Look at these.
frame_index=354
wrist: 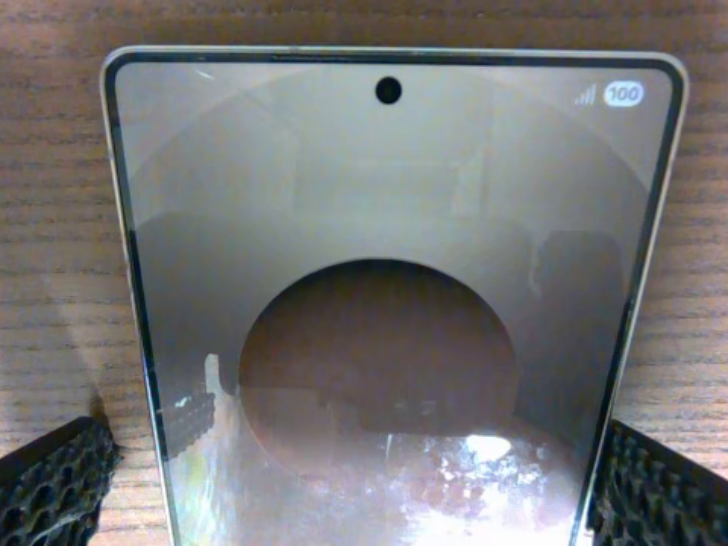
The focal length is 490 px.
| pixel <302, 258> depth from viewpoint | 0.08 metres |
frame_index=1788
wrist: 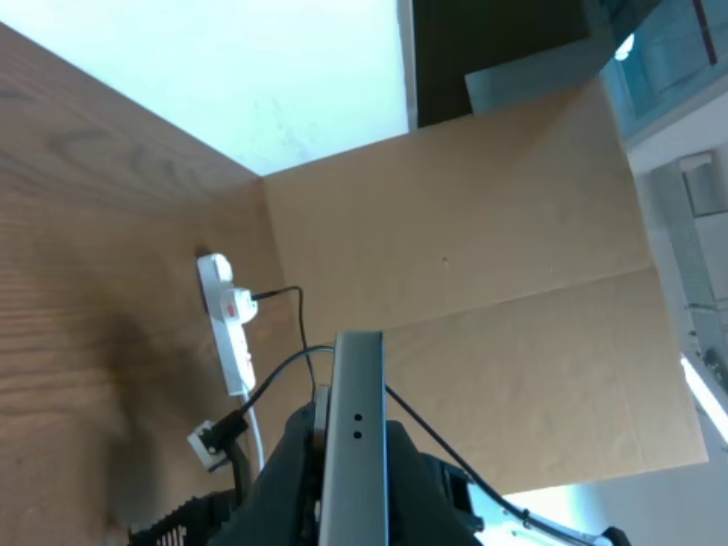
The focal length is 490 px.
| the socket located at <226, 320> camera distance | 0.70 metres |
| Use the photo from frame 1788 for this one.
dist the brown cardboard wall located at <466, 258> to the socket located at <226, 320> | 0.59 metres |
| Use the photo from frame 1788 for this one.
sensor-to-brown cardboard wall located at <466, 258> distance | 1.09 metres |
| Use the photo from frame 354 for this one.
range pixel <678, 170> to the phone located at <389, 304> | 0.05 metres |
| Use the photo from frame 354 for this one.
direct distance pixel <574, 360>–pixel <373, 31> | 0.06 metres |
